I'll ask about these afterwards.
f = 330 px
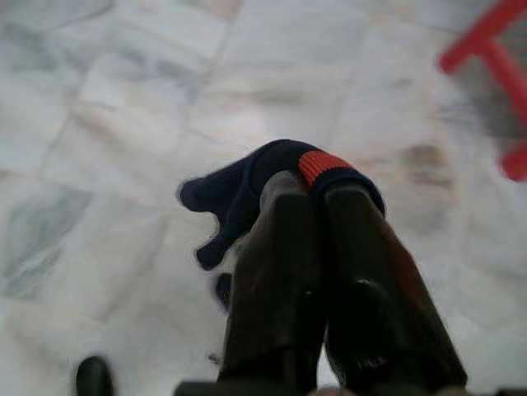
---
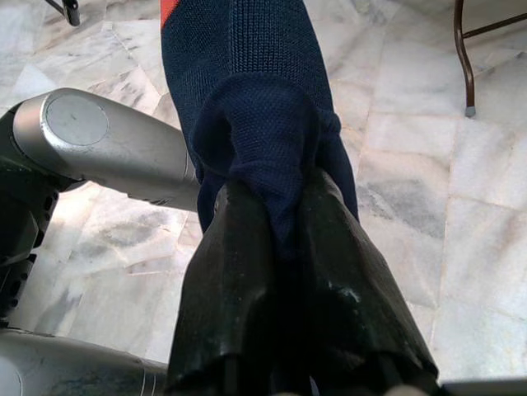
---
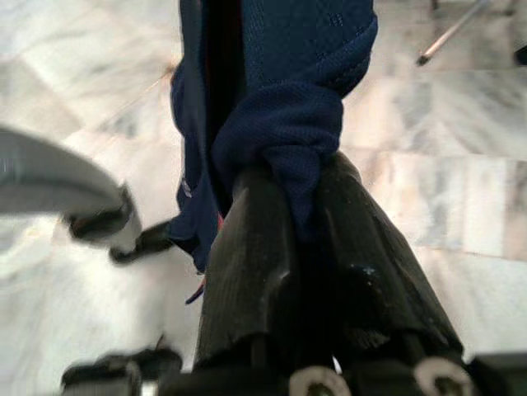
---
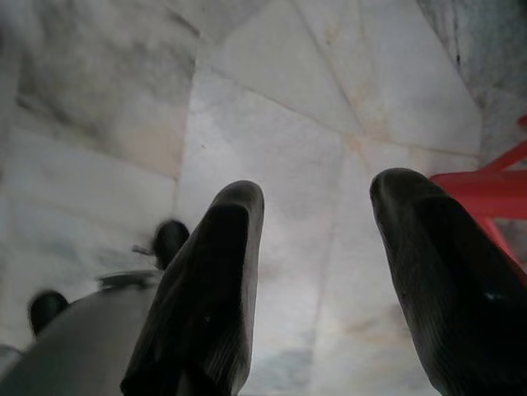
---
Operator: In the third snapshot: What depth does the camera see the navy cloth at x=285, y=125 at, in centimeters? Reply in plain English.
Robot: It's about 7.2 centimetres away.
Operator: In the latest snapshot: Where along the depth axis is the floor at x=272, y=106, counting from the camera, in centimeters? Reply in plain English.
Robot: About 67.0 centimetres.
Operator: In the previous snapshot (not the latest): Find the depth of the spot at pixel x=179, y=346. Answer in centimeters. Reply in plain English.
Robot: I'd estimate 71.2 centimetres.
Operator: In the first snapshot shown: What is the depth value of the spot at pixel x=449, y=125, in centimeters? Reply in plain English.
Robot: Approximately 78.7 centimetres.
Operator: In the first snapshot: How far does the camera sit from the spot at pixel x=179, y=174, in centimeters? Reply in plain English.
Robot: Depth: 71.7 centimetres.
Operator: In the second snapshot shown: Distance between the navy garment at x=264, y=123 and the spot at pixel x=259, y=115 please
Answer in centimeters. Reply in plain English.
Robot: roughly 0.3 centimetres
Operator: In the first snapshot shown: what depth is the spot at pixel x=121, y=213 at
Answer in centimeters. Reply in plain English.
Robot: I'd estimate 69.9 centimetres.
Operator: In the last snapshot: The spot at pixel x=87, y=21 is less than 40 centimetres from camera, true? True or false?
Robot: False.
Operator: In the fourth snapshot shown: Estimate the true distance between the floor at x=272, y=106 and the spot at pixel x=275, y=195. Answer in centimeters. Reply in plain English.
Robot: My estimate is 18.0 centimetres.
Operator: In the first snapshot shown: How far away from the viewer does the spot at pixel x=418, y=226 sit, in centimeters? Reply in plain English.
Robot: Close to 72.3 centimetres.
